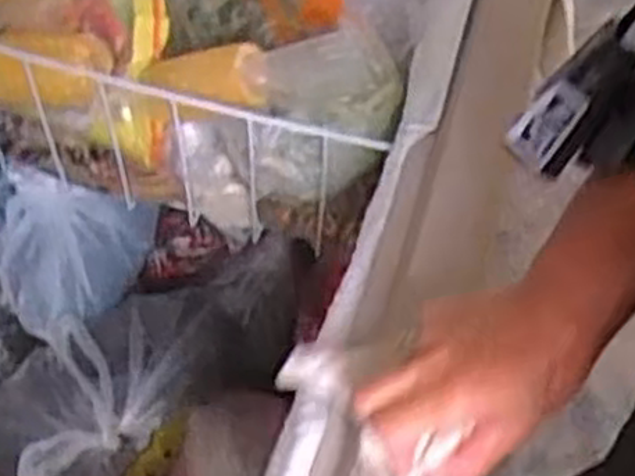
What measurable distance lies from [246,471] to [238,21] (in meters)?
0.38

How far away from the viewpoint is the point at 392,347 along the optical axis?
0.54m

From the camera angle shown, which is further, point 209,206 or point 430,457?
point 209,206

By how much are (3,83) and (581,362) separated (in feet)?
1.56

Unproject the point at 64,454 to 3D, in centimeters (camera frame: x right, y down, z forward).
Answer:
(-21.3, 18.2, 83.3)

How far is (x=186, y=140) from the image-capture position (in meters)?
0.75

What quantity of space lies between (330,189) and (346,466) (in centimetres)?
29.4

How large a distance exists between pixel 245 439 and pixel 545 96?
0.54 meters

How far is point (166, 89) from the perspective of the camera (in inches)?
27.54

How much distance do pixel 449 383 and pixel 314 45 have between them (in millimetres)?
293

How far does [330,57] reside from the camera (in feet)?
2.24

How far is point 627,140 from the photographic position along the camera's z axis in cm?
42.8

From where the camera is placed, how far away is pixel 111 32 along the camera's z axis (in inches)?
30.05

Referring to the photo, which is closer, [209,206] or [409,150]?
[409,150]

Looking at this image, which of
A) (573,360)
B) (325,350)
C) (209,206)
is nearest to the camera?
(573,360)

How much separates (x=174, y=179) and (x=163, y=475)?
10.32 inches

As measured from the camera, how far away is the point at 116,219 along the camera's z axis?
0.92 m

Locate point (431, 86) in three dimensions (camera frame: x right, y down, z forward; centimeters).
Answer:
(7.5, -9.9, 67.4)

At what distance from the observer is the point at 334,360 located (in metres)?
0.52

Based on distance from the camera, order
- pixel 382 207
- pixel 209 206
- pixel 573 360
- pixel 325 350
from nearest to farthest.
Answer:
pixel 573 360 < pixel 325 350 < pixel 382 207 < pixel 209 206

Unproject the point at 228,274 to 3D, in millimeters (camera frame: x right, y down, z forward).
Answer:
(-87, 36, 983)

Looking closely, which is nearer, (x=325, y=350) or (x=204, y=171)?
(x=325, y=350)

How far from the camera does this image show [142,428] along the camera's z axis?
854mm
